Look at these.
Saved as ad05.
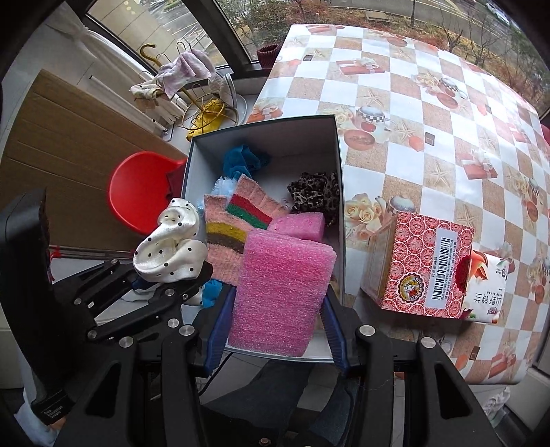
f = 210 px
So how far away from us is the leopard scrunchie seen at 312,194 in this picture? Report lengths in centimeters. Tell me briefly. Its depth is about 27.7 cm.
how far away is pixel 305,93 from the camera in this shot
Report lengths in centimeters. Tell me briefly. That's 34.0 cm.
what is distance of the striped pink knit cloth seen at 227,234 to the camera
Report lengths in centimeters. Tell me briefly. Roughly 27.5 cm.
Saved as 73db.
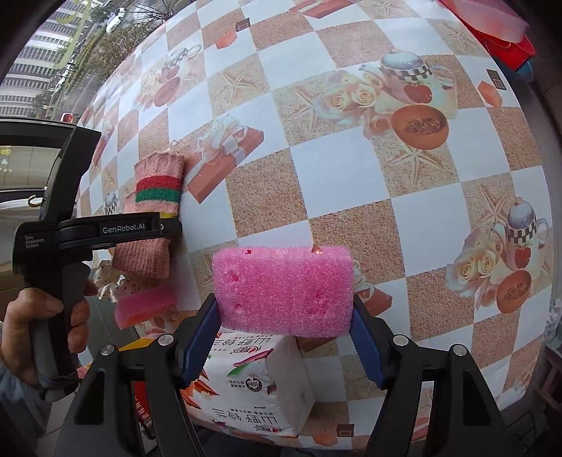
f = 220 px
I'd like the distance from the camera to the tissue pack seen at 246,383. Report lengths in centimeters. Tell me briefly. Roughly 13.1 cm from the viewpoint.
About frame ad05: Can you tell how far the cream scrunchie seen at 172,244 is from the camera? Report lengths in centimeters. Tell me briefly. Somewhere near 12.6 cm.
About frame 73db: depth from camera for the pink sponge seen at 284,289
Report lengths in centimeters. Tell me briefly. Somewhere near 10.0 cm.
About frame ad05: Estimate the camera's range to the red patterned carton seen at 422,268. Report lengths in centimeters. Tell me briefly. The red patterned carton seen at 422,268 sits about 13.2 cm away.
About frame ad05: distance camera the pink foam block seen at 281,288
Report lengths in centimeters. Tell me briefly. Looks like 10.4 cm.
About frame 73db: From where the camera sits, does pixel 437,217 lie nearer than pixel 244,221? Yes
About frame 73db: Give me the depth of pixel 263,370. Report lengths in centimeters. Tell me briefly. Looks like 12.8 cm.
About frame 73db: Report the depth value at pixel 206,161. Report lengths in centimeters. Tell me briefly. Roughly 19.6 cm from the viewpoint.
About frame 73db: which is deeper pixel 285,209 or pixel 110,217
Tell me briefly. Pixel 285,209 is more distant.
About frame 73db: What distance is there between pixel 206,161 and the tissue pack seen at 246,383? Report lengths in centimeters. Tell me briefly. My estimate is 20.0 cm.
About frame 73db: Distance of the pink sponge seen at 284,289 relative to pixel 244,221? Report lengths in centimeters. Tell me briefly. Somewhere around 10.3 cm.
